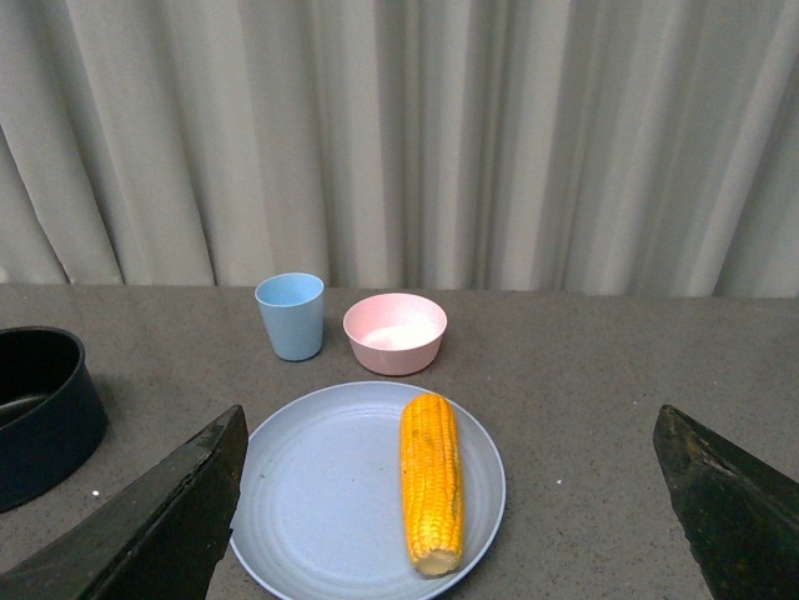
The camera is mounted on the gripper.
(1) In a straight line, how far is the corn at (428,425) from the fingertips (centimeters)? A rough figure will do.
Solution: Close to 33 centimeters.
